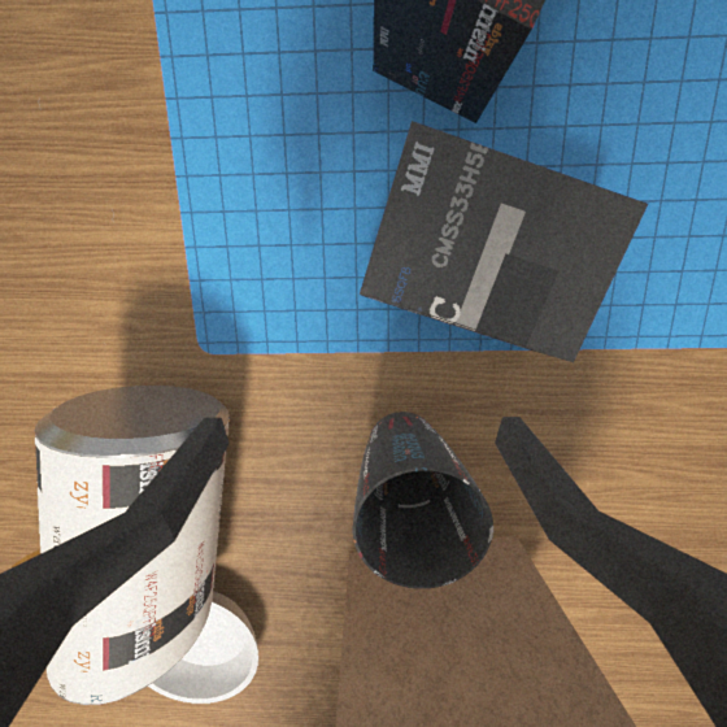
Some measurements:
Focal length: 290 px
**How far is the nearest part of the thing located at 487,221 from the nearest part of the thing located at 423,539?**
5cm

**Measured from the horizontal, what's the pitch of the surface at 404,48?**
90 deg

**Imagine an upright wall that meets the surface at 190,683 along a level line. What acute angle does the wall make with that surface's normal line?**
54 deg

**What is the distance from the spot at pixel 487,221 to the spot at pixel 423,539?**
13cm

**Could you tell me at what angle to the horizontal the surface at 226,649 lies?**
0 deg

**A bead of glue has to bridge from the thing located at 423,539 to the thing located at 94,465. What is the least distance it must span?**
6cm

